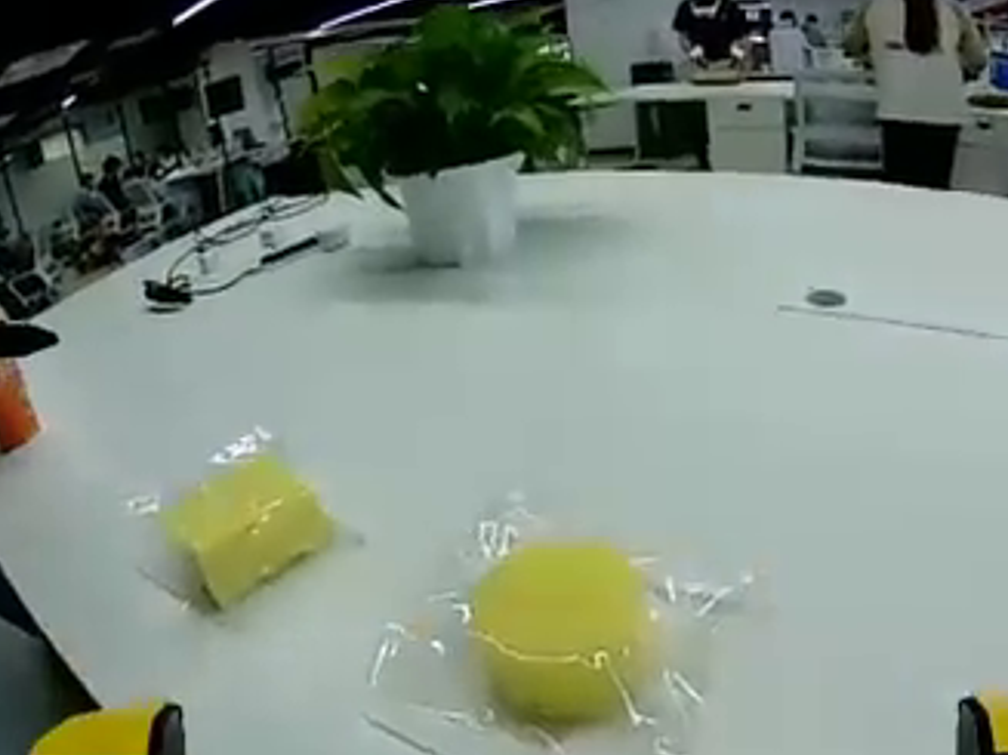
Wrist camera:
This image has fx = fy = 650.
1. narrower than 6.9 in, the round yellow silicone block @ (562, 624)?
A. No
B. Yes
B.
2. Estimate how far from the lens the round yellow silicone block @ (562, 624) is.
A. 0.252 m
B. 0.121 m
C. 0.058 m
A.
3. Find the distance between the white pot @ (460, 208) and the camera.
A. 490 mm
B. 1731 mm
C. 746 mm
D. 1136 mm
C.
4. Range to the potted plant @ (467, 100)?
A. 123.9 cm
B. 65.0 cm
B.
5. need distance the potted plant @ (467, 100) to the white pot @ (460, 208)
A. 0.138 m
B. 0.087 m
A.
